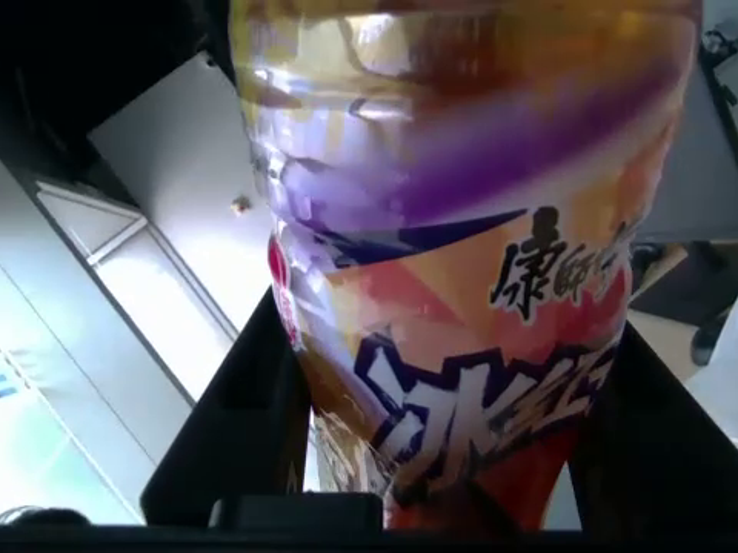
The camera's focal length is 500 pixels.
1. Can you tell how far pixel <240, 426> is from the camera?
7.5 cm or so.
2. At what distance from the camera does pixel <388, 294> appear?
That's 6.6 cm.
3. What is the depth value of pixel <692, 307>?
That's 71.2 cm.
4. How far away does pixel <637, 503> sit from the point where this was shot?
About 6.6 cm.
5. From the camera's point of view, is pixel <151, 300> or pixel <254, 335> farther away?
My answer is pixel <151, 300>.
